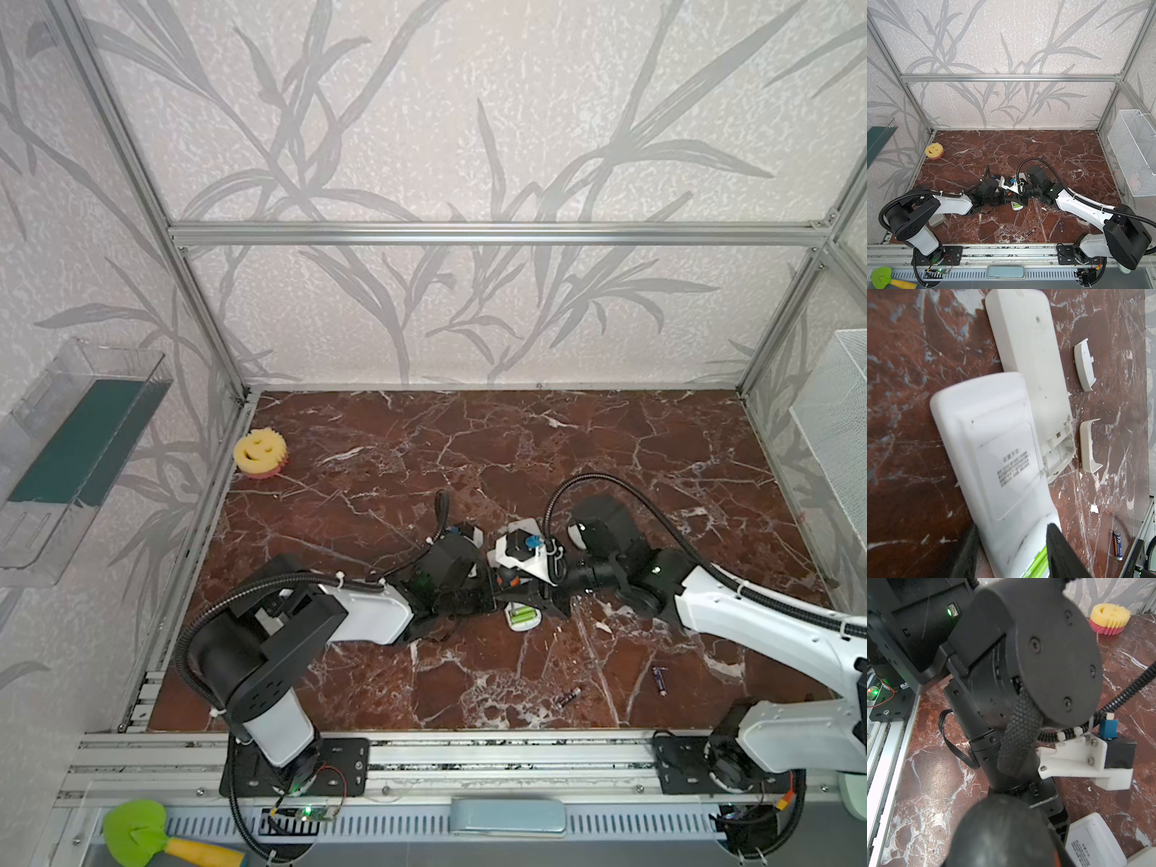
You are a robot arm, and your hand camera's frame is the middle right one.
* **claw tip to the remote @ (995, 457) distance:** 4.2 cm
